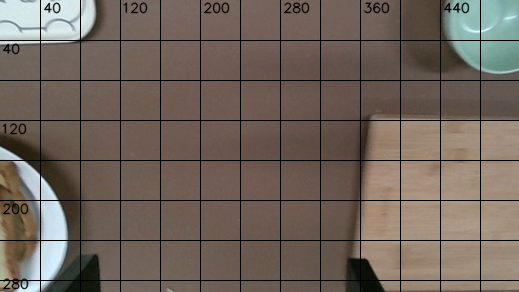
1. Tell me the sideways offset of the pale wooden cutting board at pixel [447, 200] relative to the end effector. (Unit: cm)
Just about 25.1 cm to the right.
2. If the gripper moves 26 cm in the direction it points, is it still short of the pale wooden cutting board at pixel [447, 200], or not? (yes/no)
Yes
